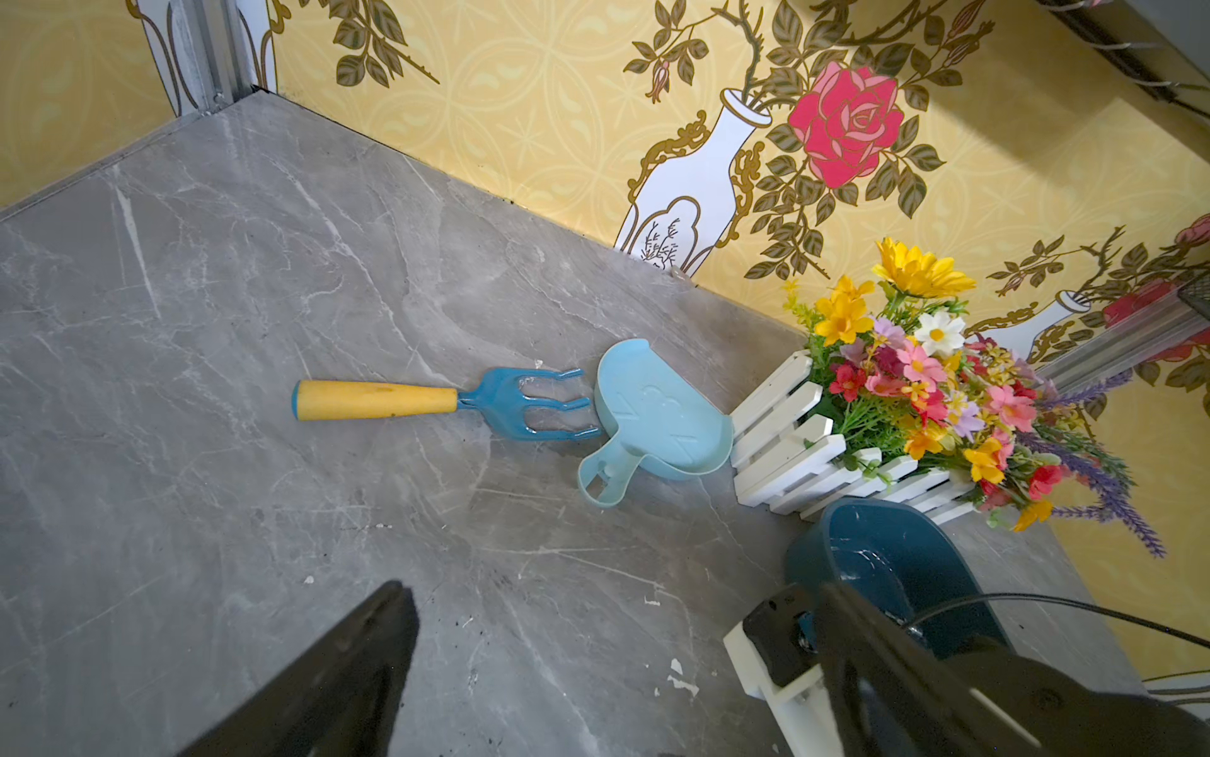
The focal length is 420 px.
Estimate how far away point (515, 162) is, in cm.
52.6
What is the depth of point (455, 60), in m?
0.457
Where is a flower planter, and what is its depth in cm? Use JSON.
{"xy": [788, 445], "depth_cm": 35.1}
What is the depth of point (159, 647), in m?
0.202
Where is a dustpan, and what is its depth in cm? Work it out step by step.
Pixel: (670, 432)
Edges: (616, 344), (663, 477)
Size in pixels = √((663 - 616)² + (477 - 344)²) = 141 px
Physical size ≈ 13.5 cm
Depth = focal length × physical size / size in pixels = 420 × 13.5 / 141 = 40.2 cm
